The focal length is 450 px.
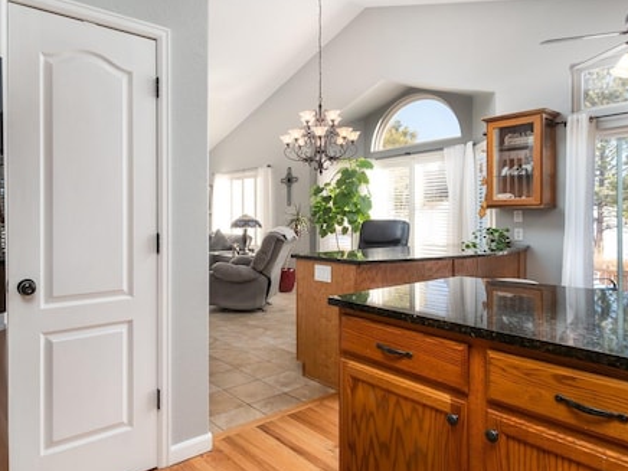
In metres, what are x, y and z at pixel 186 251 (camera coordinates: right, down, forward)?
(-0.63, 0.08, 2.14)

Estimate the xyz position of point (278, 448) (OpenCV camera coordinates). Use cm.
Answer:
(-19, 109, 231)

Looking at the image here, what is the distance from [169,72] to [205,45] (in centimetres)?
27

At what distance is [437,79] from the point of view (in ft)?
17.1

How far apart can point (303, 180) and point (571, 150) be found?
420 centimetres

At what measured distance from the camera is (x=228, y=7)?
5333 millimetres

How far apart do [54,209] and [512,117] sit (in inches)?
161

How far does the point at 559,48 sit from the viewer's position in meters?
4.35

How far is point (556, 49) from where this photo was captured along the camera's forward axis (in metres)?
4.36

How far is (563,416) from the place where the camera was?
112 cm

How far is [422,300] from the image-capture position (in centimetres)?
162

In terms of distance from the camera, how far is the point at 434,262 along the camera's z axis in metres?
3.52

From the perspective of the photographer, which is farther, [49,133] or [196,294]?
[196,294]

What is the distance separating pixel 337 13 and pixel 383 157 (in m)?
2.14

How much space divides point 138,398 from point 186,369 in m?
0.26

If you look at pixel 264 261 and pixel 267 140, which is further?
pixel 267 140

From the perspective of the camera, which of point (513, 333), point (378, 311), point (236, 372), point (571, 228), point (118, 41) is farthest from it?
point (571, 228)

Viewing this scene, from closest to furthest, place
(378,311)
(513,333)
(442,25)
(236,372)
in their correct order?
(513,333) < (378,311) < (236,372) < (442,25)

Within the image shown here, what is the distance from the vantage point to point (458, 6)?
16.0ft

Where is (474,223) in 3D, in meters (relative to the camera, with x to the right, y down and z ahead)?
(1.92, -0.15, 5.62)

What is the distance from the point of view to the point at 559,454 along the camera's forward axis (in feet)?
3.71

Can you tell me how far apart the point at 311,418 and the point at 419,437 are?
55.0 inches

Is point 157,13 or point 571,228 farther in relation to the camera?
point 571,228
